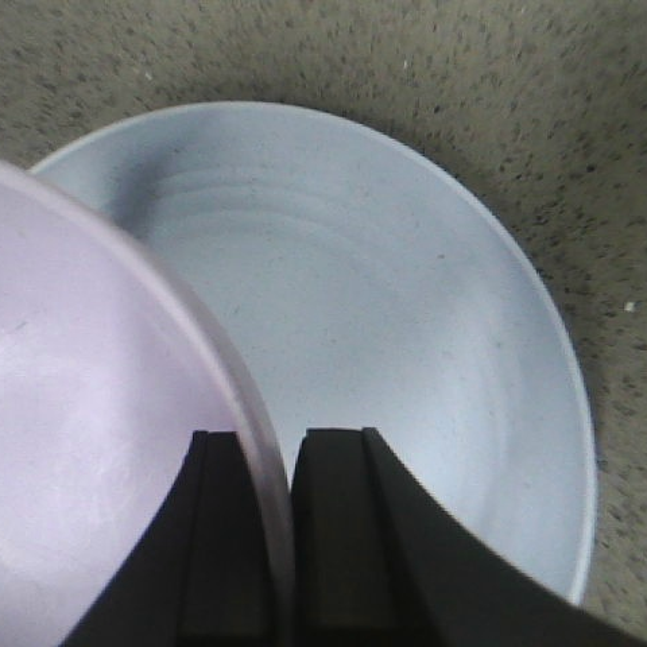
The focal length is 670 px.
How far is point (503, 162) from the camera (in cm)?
23.9
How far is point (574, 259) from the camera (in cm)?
23.0
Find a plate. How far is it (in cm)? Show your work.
Location: (379, 302)
Edges: (189, 106), (586, 574)
Span in pixels = √((586 - 189)² + (574 - 106)²) = 614 px
True span ≈ 18.6 cm
Distance from the camera = focal length · true span / span in pixels = 670 · 18.6 / 614 = 20.3 cm
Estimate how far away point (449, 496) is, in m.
0.215
